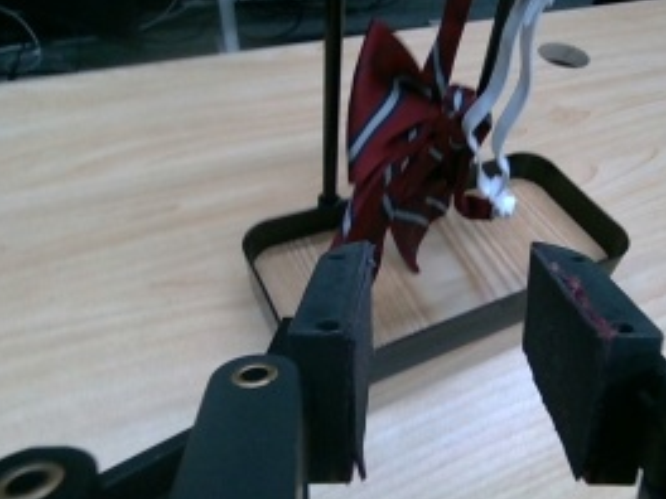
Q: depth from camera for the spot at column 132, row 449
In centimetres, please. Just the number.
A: 24
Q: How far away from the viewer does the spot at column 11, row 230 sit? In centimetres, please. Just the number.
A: 33
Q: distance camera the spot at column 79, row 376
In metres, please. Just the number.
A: 0.26
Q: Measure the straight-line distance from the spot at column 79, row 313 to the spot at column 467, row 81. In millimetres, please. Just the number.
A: 343
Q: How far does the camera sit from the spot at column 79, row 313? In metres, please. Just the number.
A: 0.29
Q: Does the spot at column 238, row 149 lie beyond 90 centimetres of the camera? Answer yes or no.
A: no
